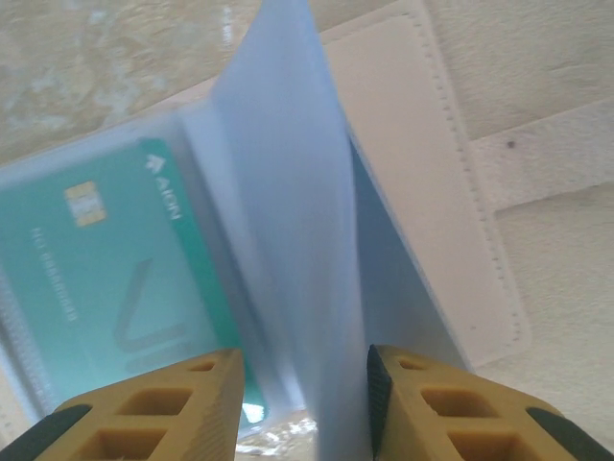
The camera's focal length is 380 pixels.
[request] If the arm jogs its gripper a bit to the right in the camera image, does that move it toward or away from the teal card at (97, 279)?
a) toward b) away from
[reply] b) away from
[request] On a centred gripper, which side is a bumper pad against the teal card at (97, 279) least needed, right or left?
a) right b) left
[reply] a) right
